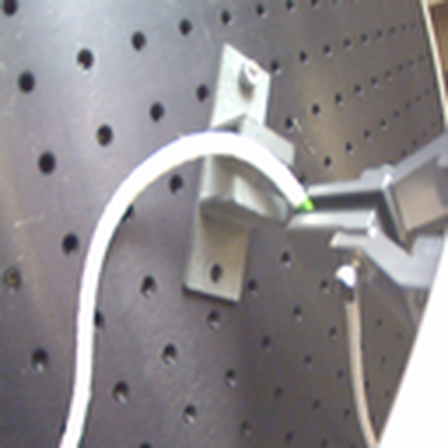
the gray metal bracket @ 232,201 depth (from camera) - 5.5 in
